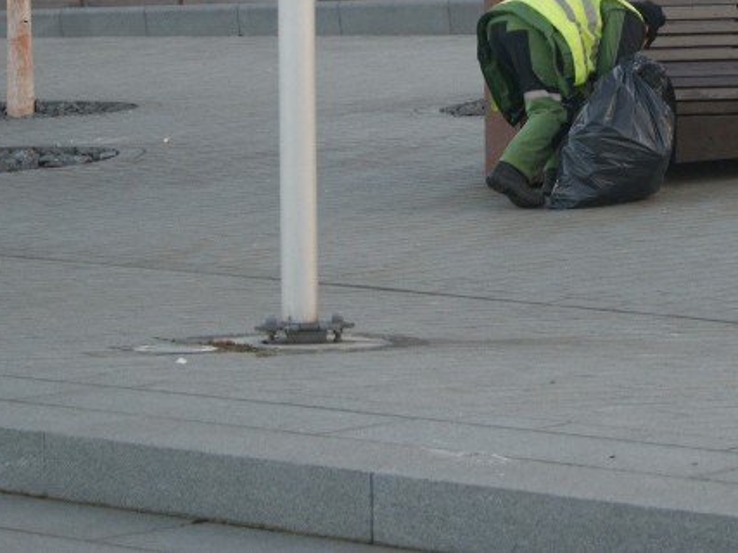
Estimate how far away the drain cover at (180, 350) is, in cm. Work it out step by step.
Edge pixels: (133, 349), (216, 350)
Physical size ≈ 28.0 cm
Apparent size = √((216 - 133)² + (350 - 349)²) = 83 px
Focal length ≈ 2200 px
Distance = focal length × physical size / apparent size = 2200 × 28.0 / 83 = 742.2 cm
